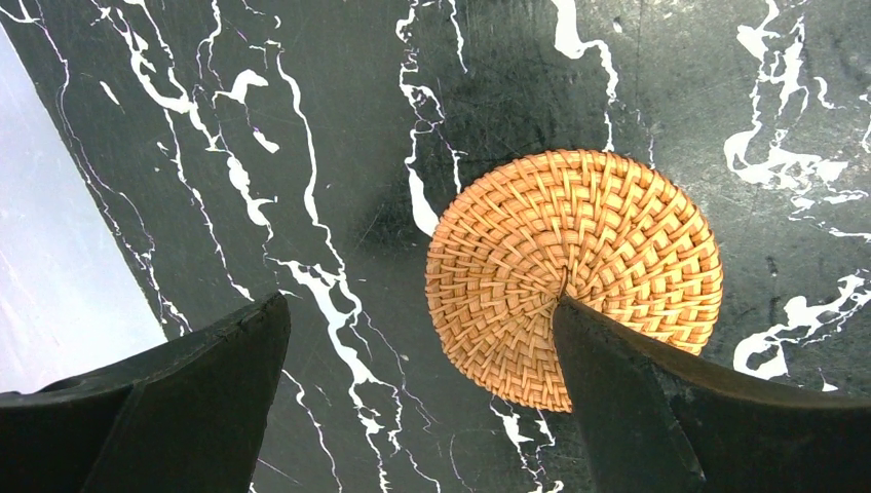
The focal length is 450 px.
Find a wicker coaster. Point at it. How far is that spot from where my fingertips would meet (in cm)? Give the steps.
Where the fingertips would meet: pixel (420, 303), depth ≈ 14.9 cm
Wicker coaster: pixel (572, 225), depth ≈ 13.9 cm
Forward = object depth − fingertip depth = 13.9 − 14.9 = -1.0 cm
Right of the fingertips ≈ 4.8 cm
Down from the fingertips ≈ -2.6 cm
Total distance = √(forward² + right² + down²) = √((-1.0)² + 4.8² + (-2.6)²) = 5.5 cm
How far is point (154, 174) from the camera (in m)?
0.18
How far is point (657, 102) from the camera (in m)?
0.13
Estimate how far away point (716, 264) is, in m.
0.13
